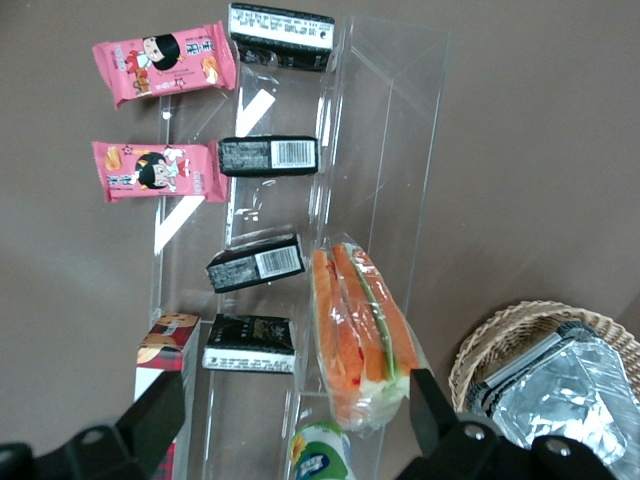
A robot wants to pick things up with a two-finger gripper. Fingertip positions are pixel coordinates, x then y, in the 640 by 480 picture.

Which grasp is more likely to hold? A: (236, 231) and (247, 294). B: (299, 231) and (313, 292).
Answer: A

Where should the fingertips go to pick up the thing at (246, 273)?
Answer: [[252, 230], [267, 287]]

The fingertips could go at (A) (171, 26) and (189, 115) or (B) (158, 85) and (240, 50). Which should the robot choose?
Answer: A

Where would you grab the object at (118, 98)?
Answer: [[159, 119], [171, 27]]

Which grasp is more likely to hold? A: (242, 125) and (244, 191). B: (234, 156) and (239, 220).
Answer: A

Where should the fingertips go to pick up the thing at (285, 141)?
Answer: [[271, 125], [273, 190]]

